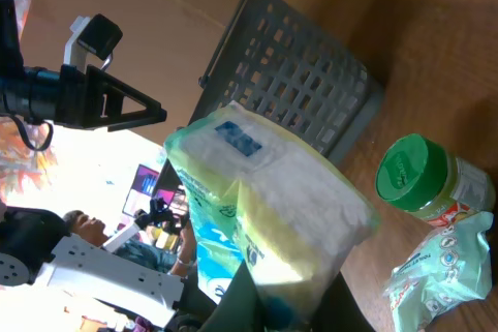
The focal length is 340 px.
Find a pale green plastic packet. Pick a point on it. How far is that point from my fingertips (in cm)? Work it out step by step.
Where the fingertips would meet: at (284, 268), depth ≈ 9.5 cm
Pale green plastic packet: at (440, 279), depth ≈ 26.1 cm
Ahead = object depth - fingertip depth = 26.1 - 9.5 = 16.6 cm
Right of the fingertips ≈ 12.2 cm
Down from the fingertips ≈ 7.1 cm
Total distance = sqrt(ahead^2 + right^2 + down^2) = sqrt(16.6^2 + 12.2^2 + 7.1^2) = 21.8 cm
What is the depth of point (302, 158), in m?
0.10
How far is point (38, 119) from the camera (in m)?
0.36
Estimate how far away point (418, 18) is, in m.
0.60
